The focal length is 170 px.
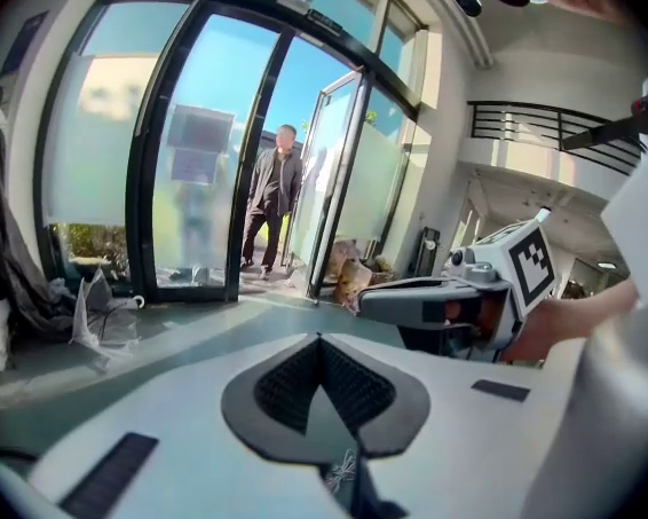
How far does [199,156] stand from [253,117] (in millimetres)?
533

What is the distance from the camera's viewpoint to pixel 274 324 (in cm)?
155.7

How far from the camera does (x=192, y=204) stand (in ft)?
3.817

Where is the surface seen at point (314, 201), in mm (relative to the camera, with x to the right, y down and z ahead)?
(-113, -694, 1974)

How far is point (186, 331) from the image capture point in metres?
1.134

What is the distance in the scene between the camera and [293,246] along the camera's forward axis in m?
2.360

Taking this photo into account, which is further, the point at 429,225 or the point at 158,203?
the point at 429,225

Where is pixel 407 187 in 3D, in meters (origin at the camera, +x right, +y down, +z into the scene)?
(1.188, -1.018, 2.220)

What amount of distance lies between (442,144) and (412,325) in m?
3.114

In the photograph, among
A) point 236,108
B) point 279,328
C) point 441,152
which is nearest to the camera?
point 236,108

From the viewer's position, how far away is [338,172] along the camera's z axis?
5.596 ft

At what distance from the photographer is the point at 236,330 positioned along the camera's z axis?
1350 mm

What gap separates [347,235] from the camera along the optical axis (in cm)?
220.1

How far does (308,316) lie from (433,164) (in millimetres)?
2656

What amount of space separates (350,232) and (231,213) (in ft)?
4.699

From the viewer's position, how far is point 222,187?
1.230 metres

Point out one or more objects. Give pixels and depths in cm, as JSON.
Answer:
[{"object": "person", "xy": [274, 191], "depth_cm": 197.9}]

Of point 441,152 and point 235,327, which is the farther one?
point 441,152
